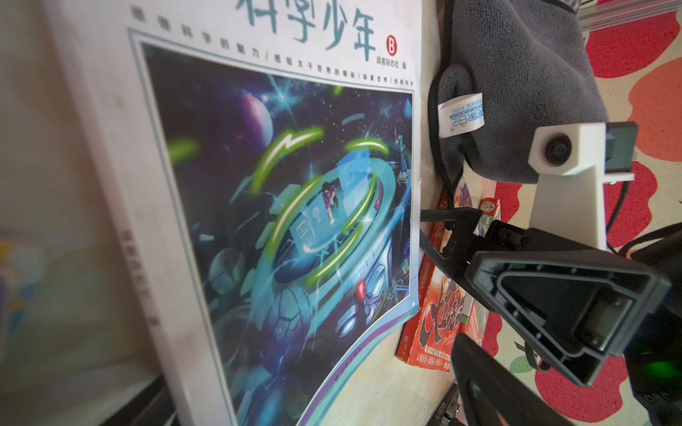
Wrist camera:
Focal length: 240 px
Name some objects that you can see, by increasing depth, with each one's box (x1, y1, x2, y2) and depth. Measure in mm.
gray cloth: [437, 0, 607, 183]; 190 mm
red book: [396, 182, 471, 372]; 251 mm

